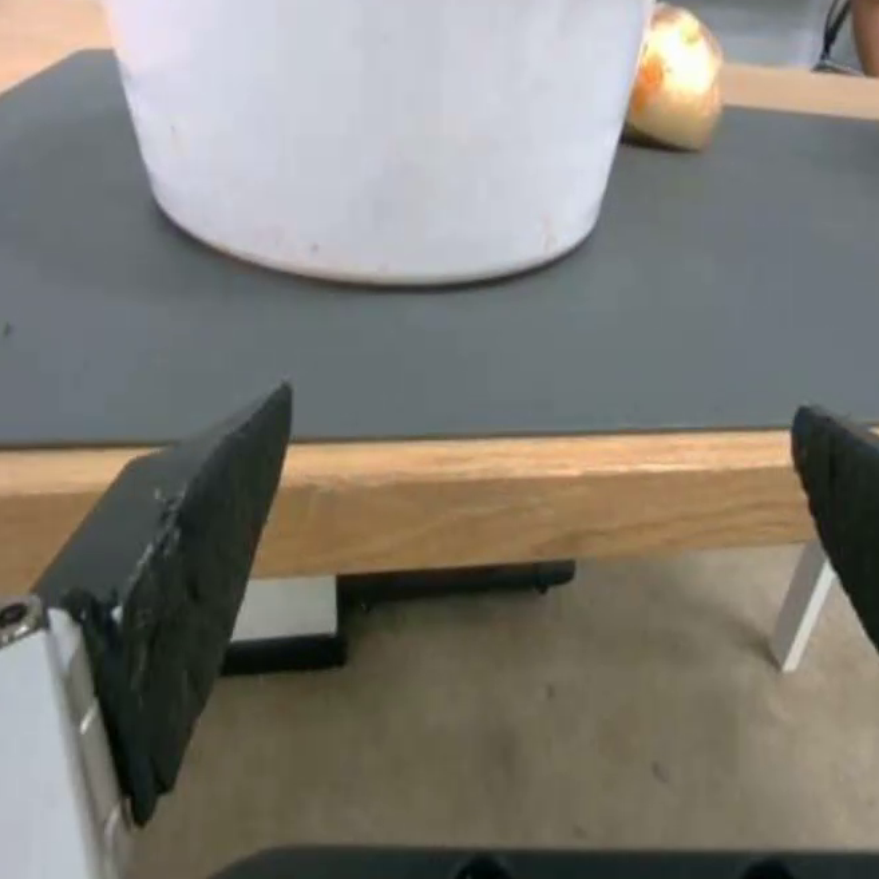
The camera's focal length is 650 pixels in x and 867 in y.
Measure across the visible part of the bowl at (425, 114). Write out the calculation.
Actual size ≈ 18.6 cm
Edge pixels: (130, 114), (625, 114)
Size in the image = 625 - 130 = 495 px
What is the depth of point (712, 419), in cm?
19.5
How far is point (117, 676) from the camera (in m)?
0.076
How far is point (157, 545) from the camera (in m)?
0.084
